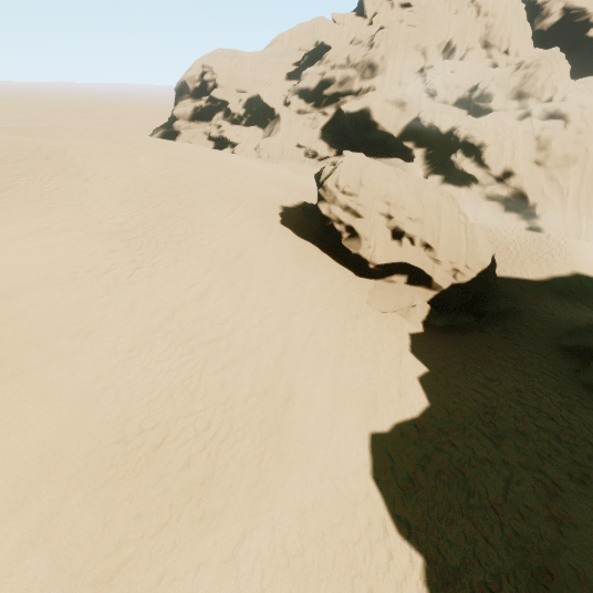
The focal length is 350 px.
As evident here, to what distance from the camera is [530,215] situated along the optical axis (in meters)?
28.4

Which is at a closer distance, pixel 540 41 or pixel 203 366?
pixel 203 366

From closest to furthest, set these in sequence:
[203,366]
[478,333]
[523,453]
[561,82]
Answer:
1. [203,366]
2. [523,453]
3. [478,333]
4. [561,82]

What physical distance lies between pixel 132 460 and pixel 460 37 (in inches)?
2491

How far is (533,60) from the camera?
37.1m

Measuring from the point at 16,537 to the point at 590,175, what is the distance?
127 ft

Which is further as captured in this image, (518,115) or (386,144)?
(386,144)

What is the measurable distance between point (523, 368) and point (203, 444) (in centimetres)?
1250

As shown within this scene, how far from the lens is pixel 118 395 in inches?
316

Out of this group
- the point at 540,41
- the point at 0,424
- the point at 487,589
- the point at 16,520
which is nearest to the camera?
the point at 16,520

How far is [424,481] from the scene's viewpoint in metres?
8.82

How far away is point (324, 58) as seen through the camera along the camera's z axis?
52678 mm

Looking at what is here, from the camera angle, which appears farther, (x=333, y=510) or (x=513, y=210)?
(x=513, y=210)

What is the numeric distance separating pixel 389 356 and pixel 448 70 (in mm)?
50069

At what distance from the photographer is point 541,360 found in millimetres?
14732

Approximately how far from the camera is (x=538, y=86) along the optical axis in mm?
34959

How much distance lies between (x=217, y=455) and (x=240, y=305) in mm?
5193

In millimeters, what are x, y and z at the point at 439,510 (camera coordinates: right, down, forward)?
(3258, 4895, 8277)

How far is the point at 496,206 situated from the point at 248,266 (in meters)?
25.7

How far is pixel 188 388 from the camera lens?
8.71m

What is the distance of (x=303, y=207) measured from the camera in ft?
75.4

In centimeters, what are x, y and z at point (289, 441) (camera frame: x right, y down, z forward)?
(-19, 346, 844)

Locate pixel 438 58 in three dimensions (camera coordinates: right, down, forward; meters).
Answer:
(19.94, -33.67, 50.81)
